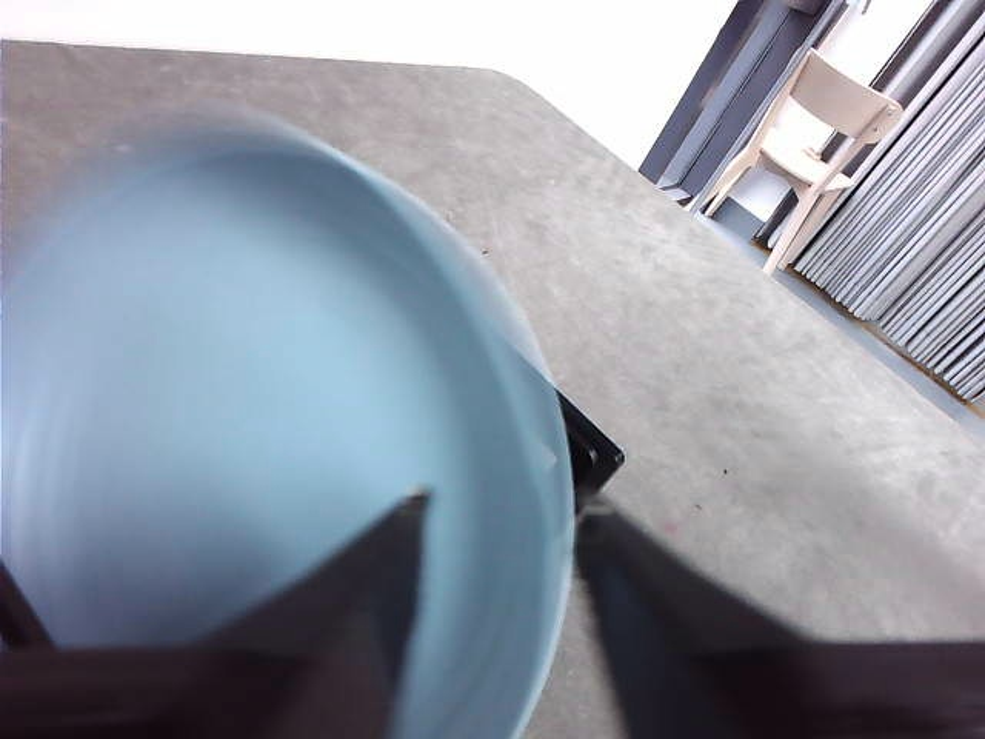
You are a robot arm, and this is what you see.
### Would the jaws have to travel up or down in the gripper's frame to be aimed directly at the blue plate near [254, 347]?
up

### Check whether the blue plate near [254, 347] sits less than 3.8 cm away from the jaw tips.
no

